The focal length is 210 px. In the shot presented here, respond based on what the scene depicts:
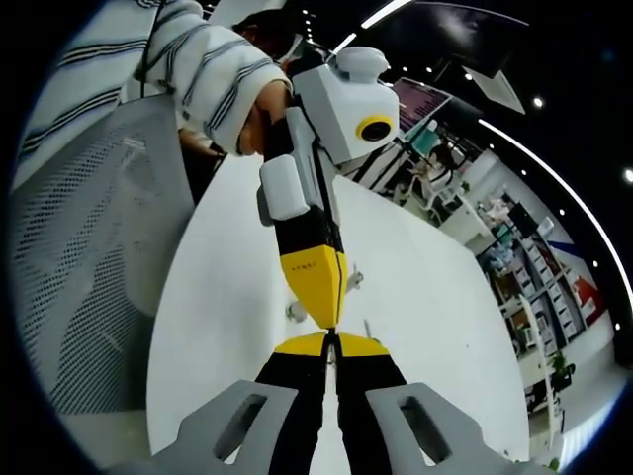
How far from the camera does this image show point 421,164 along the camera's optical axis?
6.563 feet

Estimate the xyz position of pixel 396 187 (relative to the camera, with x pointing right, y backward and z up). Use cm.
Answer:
(82.8, -235.0, 64.6)

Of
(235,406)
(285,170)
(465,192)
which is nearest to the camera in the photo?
(235,406)

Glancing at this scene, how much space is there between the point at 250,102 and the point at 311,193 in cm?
9.2

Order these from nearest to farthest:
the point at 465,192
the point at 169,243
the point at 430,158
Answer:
1. the point at 169,243
2. the point at 430,158
3. the point at 465,192

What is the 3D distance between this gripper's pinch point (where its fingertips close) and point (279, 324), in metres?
0.110

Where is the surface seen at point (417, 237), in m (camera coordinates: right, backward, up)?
(0.275, -0.592, 0.014)

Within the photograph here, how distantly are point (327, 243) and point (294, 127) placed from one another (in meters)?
0.068

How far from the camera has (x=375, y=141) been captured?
144 millimetres

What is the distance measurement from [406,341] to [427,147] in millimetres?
1831

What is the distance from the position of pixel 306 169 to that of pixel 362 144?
0.223 feet

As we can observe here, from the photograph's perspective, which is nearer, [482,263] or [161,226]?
[161,226]

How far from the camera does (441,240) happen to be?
0.710 meters

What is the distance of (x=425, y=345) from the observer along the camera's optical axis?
0.311 meters

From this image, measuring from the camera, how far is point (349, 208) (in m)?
0.469

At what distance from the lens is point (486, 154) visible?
158.53 inches

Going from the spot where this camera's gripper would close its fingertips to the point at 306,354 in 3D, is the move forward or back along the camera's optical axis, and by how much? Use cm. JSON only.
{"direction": "back", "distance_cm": 4.2}

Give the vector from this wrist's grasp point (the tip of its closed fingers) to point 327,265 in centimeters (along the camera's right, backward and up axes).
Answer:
(-0.3, 2.3, 5.0)

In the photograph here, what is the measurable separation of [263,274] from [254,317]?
58 mm

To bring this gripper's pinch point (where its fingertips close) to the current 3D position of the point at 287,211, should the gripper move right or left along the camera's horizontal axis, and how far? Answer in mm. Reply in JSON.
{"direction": "left", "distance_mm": 23}

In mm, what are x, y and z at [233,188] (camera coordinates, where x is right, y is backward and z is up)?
(-151, -311, 87)

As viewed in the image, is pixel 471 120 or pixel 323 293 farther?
pixel 471 120

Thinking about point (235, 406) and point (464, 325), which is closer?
point (235, 406)

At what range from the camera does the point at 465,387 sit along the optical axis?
0.939 ft

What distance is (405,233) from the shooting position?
1.823ft

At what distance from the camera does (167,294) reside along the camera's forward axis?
16.3 centimetres

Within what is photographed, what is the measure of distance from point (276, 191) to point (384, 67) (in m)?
0.118
